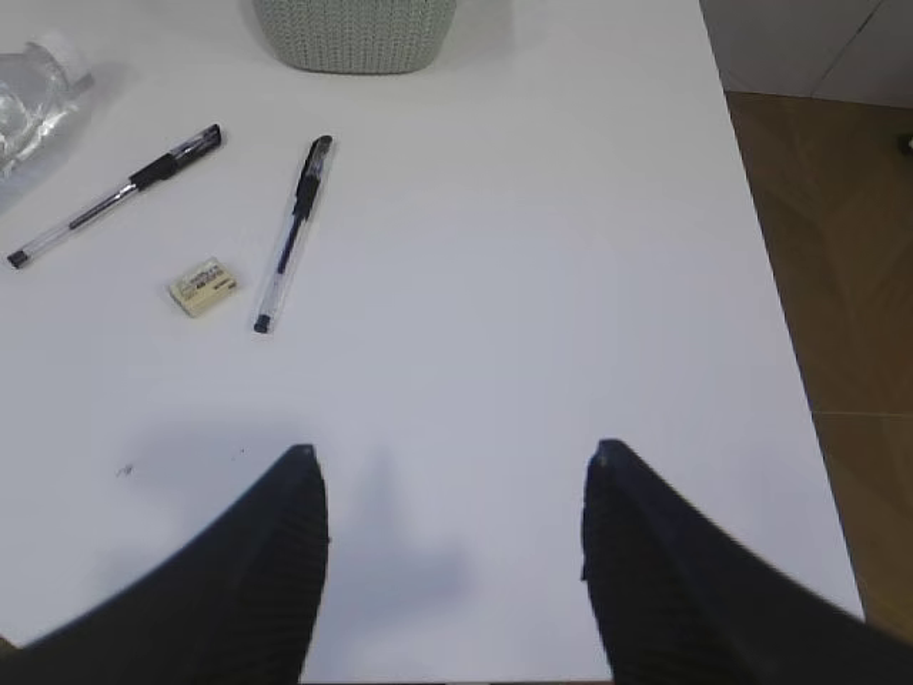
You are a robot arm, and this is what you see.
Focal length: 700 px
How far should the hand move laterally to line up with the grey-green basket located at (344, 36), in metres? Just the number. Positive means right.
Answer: -0.065
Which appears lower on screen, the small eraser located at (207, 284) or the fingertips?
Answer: the fingertips
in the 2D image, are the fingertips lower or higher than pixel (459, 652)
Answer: higher
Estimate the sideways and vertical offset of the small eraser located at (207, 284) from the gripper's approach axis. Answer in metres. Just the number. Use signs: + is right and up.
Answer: -0.136, -0.078
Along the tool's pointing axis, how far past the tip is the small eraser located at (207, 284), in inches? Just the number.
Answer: 11.0
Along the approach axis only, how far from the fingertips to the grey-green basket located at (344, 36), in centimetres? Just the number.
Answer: 41.3
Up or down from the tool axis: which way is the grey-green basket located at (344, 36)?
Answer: up
